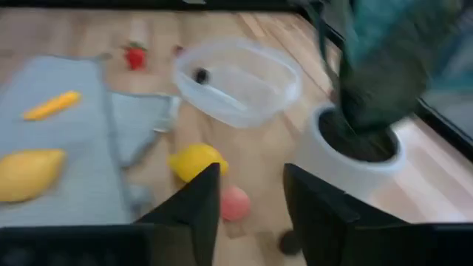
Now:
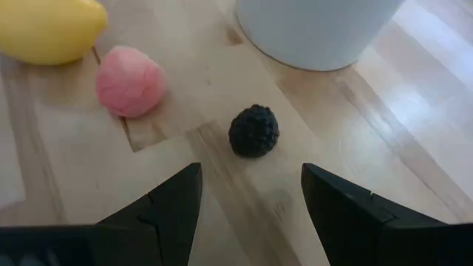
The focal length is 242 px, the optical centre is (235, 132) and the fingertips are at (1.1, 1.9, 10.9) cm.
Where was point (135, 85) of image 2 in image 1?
[239, 207]
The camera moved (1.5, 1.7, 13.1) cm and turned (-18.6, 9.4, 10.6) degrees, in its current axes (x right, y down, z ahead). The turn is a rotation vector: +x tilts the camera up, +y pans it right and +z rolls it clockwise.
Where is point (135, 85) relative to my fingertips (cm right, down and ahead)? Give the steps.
In image 1: (239, 207)
Lens distortion: small
With the camera's turn undone = (239, 207) rotated by (18.6, -9.4, -10.6) degrees = (206, 128)
Disparity in x = 206 - 135 = 71 px
Pixels from centre = 206 - 235 = -29 px
Depth = (focal length * move right - pixels from centre * move ahead) / disparity = (242 * 1.5 - (-29) * 13.1) / 71 = (363 - (-379.9)) / 71 = 742.9 / 71 = 10.5 cm
Right of the camera = (x - centre x) * depth / focal length = (135 - 235) * 10.5 / 242 = -4.3 cm
Down from the camera = (y - centre y) * depth / focal length = (85 - 132) * 10.5 / 242 = -2.0 cm
Offset = (right, down, depth) - fingertips = (-4.3, -2.0, 10.5) - (1.1, 1.9, 10.9) = (-5.4, -3.9, -0.4) cm
If I closed now, would that point be between the fingertips? no
